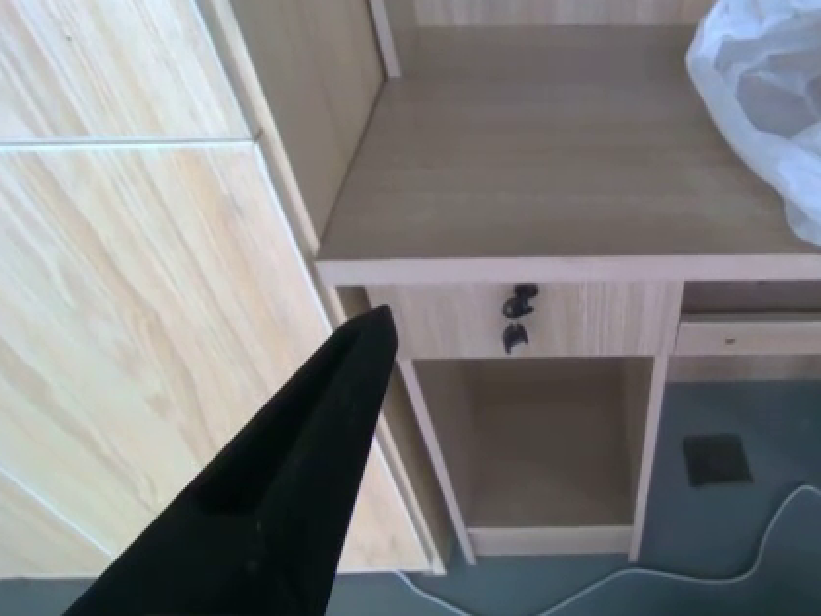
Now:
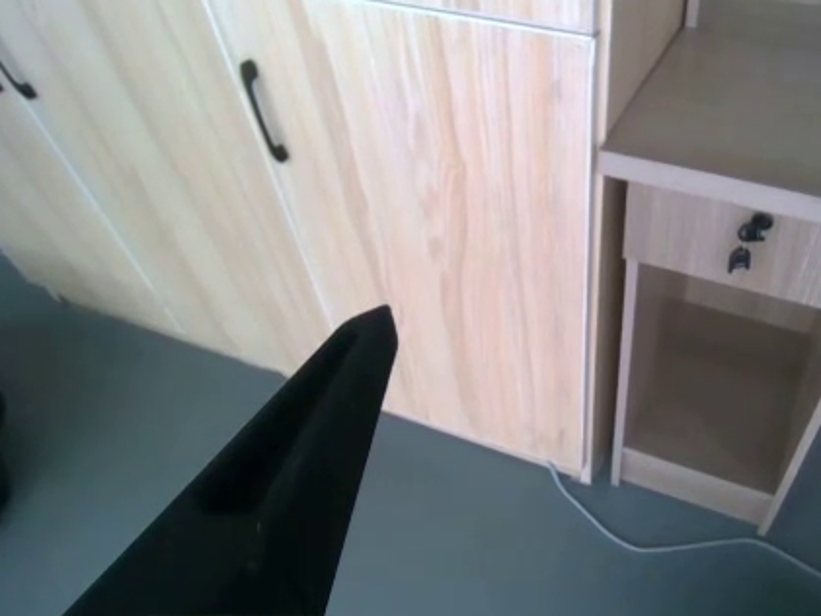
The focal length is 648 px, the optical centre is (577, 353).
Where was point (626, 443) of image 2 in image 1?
[469, 524]
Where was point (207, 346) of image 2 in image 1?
out of view
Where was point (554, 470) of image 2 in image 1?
[402, 572]
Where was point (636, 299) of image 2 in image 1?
[423, 392]
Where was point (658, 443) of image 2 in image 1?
[502, 512]
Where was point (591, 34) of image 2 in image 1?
[251, 137]
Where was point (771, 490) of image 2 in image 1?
[629, 521]
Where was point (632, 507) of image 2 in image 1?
[497, 582]
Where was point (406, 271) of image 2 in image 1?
[133, 436]
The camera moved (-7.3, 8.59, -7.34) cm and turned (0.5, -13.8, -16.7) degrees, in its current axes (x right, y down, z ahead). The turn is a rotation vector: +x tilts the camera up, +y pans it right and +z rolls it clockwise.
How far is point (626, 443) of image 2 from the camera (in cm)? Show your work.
In image 1: (469, 524)
Lens distortion: small
Without the rotation = (469, 524) rotated by (-0.5, 13.8, 16.7) degrees = (579, 511)
Shift in y = 511 - 443 = 68 px
Pixels from centre = 511 - 353 = 158 px
Depth = (focal length * move down - pixels from centre * move ahead) / shift = (648 * 8.59 - 158 * (-7.34)) / 68 = (5566.32 - (-1159.72)) / 68 = 6726.04 / 68 = 98.9 cm
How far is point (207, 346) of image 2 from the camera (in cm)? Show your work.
In image 1: out of view, so can't triangulate
Estimated depth: about 116.0 cm
